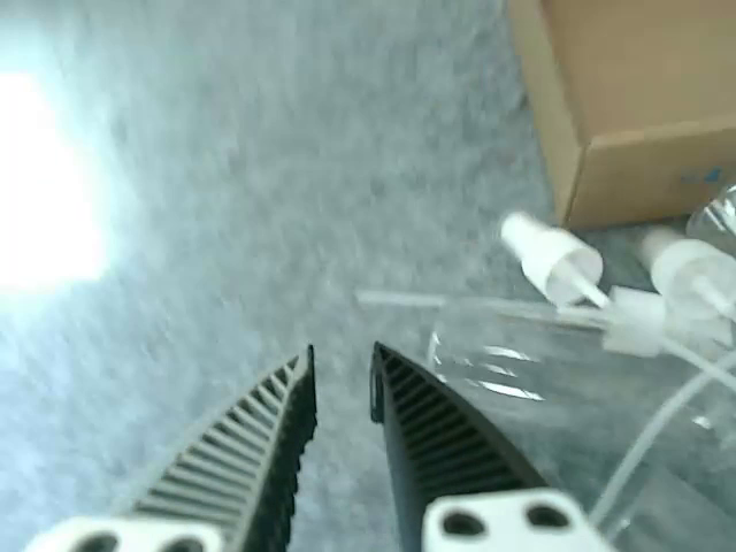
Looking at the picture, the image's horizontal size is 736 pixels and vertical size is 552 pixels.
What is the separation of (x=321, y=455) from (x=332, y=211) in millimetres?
96

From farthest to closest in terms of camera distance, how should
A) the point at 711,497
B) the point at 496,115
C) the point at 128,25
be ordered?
the point at 128,25 → the point at 496,115 → the point at 711,497

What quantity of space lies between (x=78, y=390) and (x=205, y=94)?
0.147 metres

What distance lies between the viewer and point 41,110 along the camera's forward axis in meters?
0.285

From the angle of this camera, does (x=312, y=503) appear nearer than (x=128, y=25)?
Yes

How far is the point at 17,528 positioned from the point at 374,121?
0.215 metres

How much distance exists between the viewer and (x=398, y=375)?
116 millimetres

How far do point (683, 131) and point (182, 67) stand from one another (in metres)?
0.234

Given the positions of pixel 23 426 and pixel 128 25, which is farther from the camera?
pixel 128 25

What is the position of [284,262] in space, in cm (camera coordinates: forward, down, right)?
(21.0, -0.8, -3.3)

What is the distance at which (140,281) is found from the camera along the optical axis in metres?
0.221

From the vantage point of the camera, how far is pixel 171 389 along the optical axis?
201mm

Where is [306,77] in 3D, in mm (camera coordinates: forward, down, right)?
(249, -98, -29)

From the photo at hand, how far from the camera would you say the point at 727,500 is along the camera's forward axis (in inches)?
6.26

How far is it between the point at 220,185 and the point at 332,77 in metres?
0.075

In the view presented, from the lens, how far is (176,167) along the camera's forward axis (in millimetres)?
238

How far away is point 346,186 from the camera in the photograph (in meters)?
0.217

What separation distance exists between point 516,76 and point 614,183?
0.258 feet

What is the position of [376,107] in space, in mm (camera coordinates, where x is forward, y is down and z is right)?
(231, -78, 4)

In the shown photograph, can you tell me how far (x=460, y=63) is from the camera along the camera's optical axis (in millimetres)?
237

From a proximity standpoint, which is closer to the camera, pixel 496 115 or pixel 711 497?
pixel 711 497

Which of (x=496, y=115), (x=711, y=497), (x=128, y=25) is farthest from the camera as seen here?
(x=128, y=25)

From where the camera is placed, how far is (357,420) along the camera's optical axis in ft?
0.602
